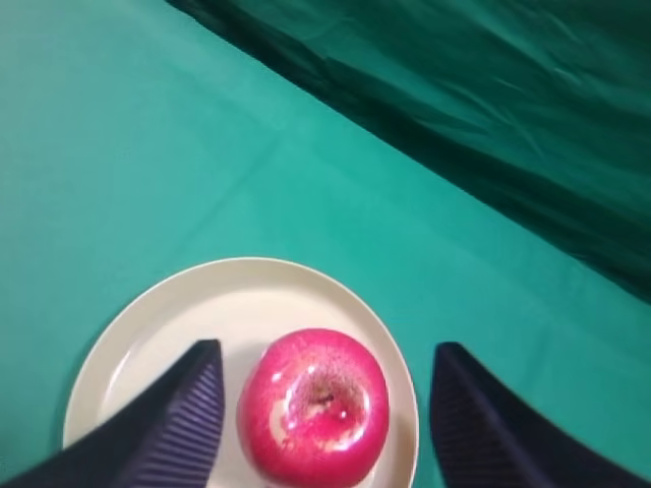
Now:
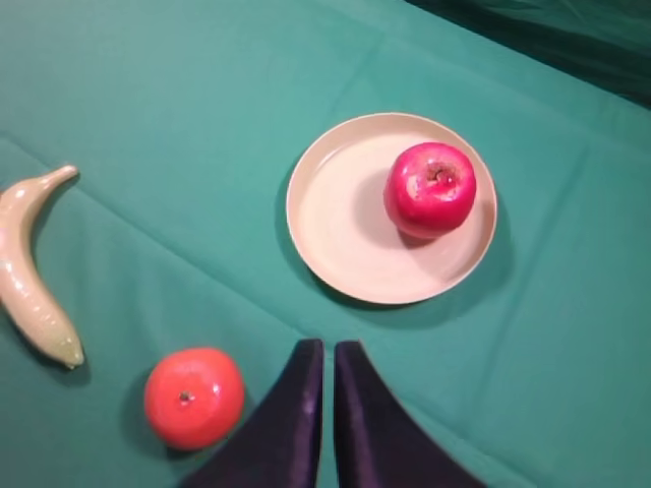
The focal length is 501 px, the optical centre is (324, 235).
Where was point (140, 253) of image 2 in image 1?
out of view
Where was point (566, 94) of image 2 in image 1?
[517, 253]
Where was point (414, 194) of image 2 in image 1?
[281, 436]
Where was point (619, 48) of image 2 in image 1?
[588, 201]
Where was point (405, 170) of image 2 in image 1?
[271, 383]
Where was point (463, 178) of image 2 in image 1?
[367, 408]
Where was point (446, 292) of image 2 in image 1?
out of view
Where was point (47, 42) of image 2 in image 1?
out of view
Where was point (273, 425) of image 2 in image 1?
on the gripper
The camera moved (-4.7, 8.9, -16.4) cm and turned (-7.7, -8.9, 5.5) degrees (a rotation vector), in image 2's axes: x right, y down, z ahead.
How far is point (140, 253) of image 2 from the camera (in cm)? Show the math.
Match in image 1: out of view, so can't triangulate
Estimated depth ~ 47.1 cm
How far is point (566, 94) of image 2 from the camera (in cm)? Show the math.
Match in image 1: (517, 253)
Lens distortion: small
Without the rotation = (517, 253) rotated by (7.7, 8.9, -5.5) degrees = (612, 160)
Shift in y = 160 - 94 = 66 px
Pixels from centre = 160 - 235 = -75 px
Depth = (focal length * move down - pixels from centre * move ahead) / shift = (501 * 8.9 - (-75) * (-16.4)) / 66 = (4458.9 - 1230) / 66 = 3228.9 / 66 = 48.9 cm
